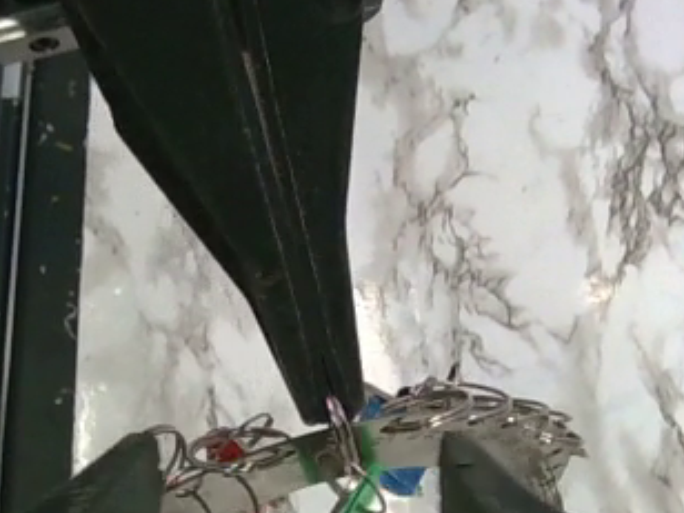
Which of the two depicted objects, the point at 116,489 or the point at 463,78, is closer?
the point at 116,489

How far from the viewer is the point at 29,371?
42.7 cm

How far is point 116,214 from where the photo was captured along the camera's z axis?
18.42 inches

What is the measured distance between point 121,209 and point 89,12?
1.197 feet

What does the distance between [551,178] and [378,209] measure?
10.1cm

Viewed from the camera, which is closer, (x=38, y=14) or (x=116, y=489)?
(x=116, y=489)

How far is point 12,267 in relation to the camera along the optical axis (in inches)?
17.85

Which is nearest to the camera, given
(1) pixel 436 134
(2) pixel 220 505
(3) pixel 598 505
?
(2) pixel 220 505

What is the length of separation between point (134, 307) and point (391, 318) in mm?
132

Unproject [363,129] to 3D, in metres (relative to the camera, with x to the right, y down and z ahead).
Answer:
(0.012, -0.071, 0.504)

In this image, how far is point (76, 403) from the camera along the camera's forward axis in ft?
1.376

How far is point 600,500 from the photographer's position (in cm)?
41.3

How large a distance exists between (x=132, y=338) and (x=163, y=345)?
0.053 feet

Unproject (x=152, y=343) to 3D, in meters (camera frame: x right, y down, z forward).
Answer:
(-0.096, 0.044, 0.436)

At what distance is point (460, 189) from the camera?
0.490m

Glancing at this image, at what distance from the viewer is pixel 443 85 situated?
1.713 ft

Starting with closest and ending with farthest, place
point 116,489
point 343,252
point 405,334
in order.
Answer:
point 116,489 < point 343,252 < point 405,334

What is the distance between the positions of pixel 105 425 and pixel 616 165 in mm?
314

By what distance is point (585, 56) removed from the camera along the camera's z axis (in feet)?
1.770

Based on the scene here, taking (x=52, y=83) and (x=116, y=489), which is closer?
(x=116, y=489)

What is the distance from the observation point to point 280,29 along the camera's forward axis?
124 mm

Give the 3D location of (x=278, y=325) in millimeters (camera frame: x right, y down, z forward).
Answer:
(-11, 12, 150)

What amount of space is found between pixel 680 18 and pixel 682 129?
3.34 inches
